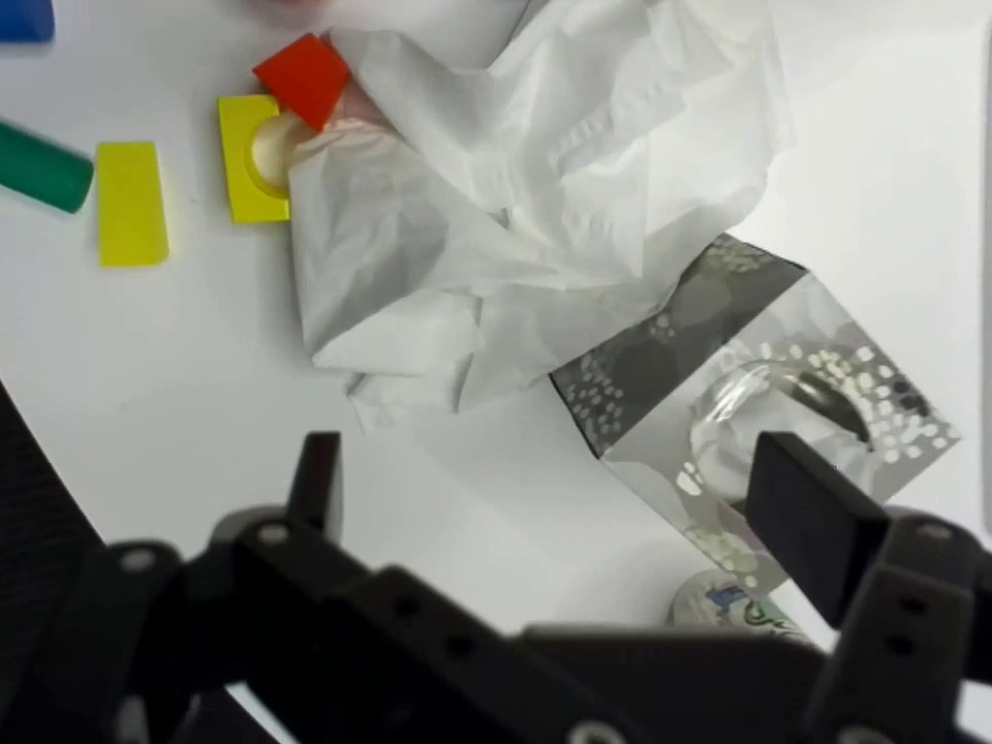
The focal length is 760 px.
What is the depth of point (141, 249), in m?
0.39
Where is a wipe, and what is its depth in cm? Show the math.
Pixel: (507, 215)
Opposite edges: (294, 236), (766, 171)
Size in the image = √((766 − 294)² + (236 − 171)²) = 476 px
Physical size ≈ 24.5 cm
Depth = focal length × physical size / size in the image = 760 × 24.5 / 476 = 39.1 cm
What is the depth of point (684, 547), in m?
0.49
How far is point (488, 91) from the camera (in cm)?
32.7
